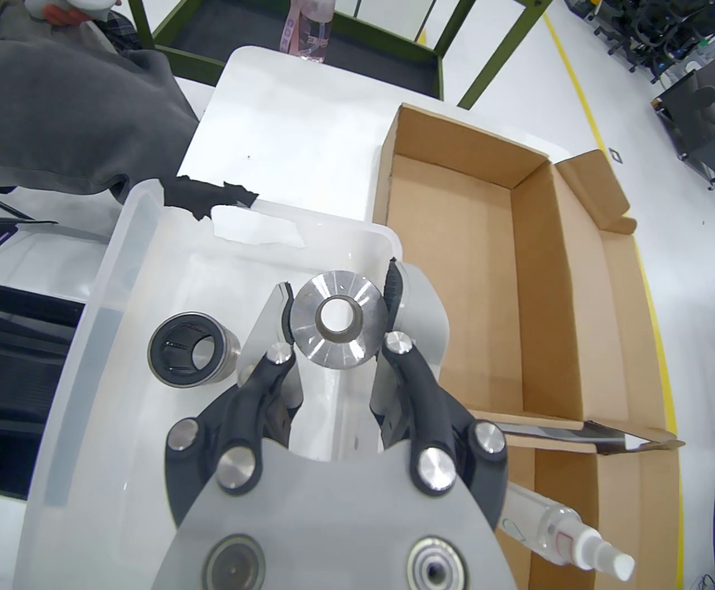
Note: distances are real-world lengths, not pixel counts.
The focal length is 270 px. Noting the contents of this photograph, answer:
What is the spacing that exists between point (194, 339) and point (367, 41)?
0.889m

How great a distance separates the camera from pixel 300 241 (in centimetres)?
23.4

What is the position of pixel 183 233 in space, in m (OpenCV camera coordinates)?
(-0.159, -0.050, 0.257)

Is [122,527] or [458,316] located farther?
[458,316]

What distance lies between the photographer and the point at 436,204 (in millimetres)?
348

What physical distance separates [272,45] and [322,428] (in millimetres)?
839

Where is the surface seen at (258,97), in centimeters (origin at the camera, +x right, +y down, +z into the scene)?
(-11.8, -25.1, 34.8)

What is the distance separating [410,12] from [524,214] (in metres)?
1.807

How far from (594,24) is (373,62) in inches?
158.30

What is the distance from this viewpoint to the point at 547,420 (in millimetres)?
221

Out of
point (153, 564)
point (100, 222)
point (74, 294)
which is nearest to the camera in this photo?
point (153, 564)

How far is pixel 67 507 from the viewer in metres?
0.189

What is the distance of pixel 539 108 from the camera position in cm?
159.7

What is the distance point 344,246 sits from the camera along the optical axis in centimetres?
23.5

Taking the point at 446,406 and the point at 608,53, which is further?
the point at 608,53

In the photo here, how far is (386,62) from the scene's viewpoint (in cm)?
70.9

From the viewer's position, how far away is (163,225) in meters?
0.230

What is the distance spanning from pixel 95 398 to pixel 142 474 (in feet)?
0.245

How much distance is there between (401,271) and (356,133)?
0.323 metres

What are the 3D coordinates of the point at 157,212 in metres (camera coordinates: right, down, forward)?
(-0.145, -0.056, 0.201)

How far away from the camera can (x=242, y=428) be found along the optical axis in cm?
6.5

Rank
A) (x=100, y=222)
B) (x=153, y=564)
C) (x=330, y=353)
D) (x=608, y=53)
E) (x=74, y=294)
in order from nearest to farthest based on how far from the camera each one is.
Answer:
1. (x=330, y=353)
2. (x=153, y=564)
3. (x=74, y=294)
4. (x=100, y=222)
5. (x=608, y=53)
